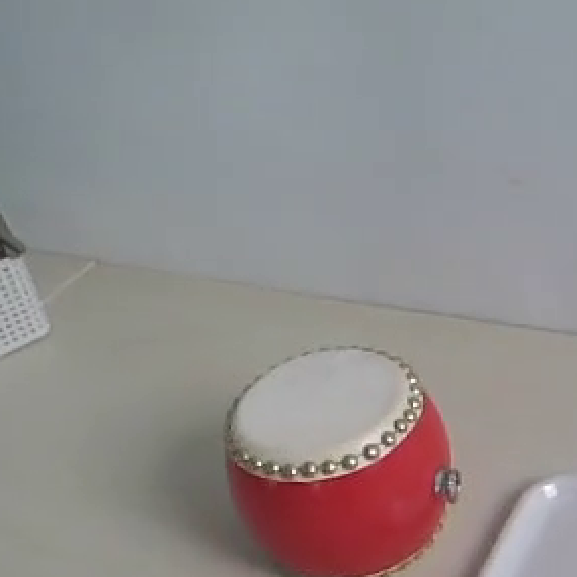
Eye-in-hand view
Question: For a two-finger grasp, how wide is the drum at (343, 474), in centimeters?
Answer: around 13.6 cm

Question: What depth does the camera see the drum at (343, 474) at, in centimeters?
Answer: around 56.7 cm

